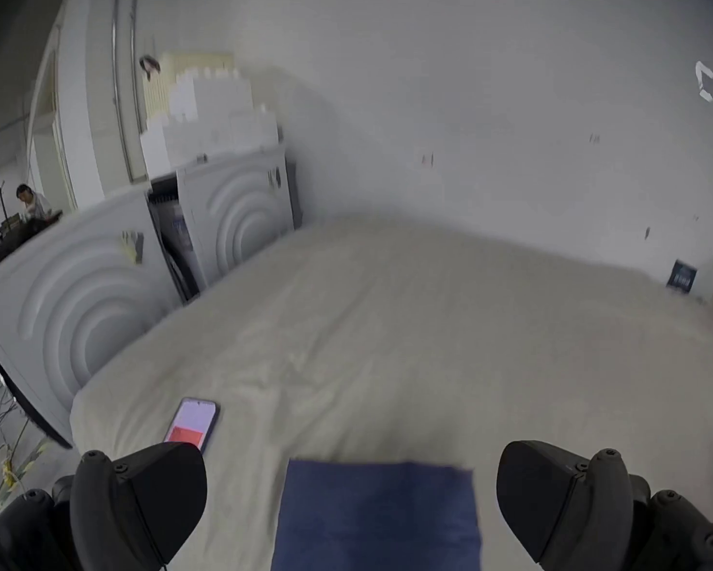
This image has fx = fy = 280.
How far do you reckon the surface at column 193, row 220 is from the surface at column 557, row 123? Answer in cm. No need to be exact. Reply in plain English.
Just about 129 cm.
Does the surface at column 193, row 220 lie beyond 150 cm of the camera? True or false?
false
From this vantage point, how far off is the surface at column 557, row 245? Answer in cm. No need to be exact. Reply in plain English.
I'd say 92 cm.
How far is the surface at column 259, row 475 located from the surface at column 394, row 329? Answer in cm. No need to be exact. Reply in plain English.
Roughly 36 cm in a straight line.
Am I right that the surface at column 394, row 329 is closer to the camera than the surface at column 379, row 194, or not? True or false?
true
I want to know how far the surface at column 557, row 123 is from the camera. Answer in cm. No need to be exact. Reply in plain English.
71 cm from the camera.
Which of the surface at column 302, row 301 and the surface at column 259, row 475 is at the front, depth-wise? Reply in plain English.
The surface at column 259, row 475, I think.
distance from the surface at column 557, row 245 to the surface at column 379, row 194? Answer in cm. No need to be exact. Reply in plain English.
I'd say 78 cm.
